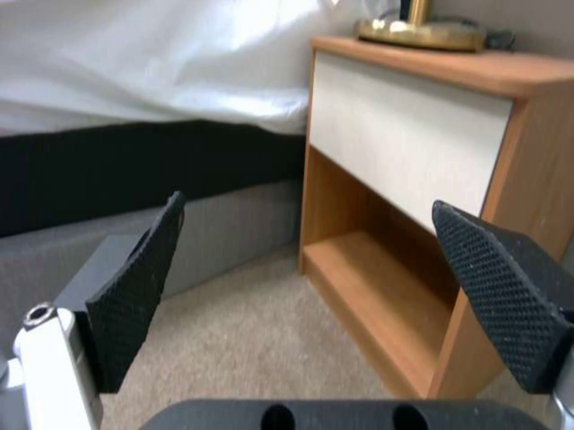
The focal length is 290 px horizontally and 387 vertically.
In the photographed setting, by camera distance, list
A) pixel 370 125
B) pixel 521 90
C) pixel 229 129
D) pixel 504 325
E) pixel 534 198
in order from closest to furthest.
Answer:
pixel 504 325 → pixel 521 90 → pixel 534 198 → pixel 370 125 → pixel 229 129

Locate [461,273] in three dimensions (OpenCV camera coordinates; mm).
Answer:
(64, 16, 106)

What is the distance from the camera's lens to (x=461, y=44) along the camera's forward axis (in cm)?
42.3

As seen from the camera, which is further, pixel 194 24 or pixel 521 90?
pixel 194 24

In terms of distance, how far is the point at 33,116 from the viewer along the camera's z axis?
429 millimetres

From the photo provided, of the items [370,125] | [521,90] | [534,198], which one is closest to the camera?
[521,90]

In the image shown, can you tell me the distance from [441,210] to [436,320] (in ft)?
1.658

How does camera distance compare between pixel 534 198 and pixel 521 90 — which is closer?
pixel 521 90

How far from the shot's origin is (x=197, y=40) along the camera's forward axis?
49.3 centimetres

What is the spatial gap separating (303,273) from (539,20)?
578mm

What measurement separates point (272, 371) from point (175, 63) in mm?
444

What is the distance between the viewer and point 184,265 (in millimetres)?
663

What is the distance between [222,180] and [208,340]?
0.829ft

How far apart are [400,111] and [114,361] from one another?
38.9 cm

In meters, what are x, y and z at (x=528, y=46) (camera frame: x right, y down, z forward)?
(0.413, -0.216, 0.497)

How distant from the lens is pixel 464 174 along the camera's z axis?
32.0 centimetres

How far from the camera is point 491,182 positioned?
296mm

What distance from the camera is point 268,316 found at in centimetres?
64.1

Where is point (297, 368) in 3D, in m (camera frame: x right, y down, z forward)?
(0.018, 0.215, 0.547)

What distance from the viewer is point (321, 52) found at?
0.527 m

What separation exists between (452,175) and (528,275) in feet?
0.938

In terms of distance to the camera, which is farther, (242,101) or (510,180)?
(242,101)

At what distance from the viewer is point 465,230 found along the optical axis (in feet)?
0.338
